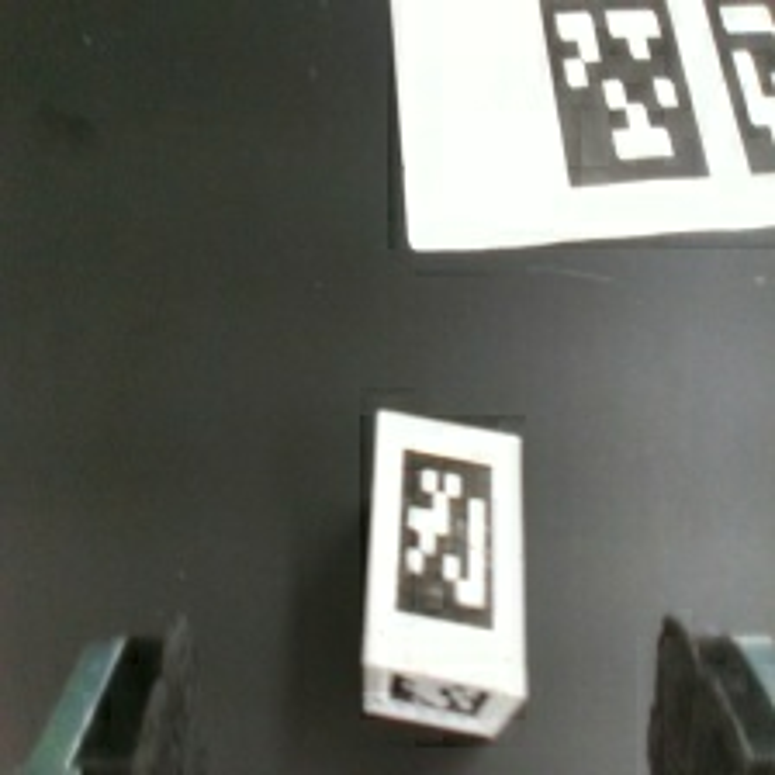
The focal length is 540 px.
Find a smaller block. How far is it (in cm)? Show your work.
Position in the image: (444, 596)
Endpoints: (368, 574), (520, 574)
Size in the image = 520 - 368 = 152 px
True size ≈ 3.0 cm
Depth = focal length · true size / size in the image = 540 · 3.0 / 152 = 10.7 cm
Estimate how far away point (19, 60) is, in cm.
17.7
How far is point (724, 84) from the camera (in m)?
0.188
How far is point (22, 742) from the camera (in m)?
0.123
